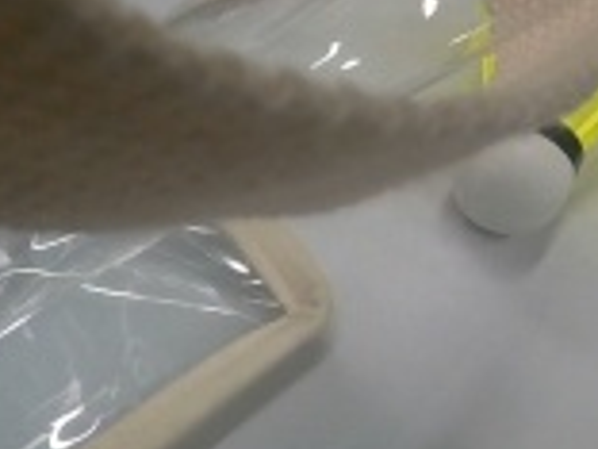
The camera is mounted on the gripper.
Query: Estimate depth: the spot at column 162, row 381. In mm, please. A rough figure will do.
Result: 155 mm
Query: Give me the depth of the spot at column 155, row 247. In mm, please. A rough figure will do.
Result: 172 mm
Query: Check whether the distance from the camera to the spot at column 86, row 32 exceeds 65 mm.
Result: no
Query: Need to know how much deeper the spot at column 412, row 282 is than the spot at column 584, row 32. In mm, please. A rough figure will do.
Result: 97 mm
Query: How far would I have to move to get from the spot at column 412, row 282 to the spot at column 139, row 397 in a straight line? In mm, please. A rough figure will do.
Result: 69 mm
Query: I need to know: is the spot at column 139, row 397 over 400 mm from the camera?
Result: no
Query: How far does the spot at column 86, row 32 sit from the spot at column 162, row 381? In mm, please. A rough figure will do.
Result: 132 mm
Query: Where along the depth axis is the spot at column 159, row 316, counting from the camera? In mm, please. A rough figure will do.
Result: 164 mm
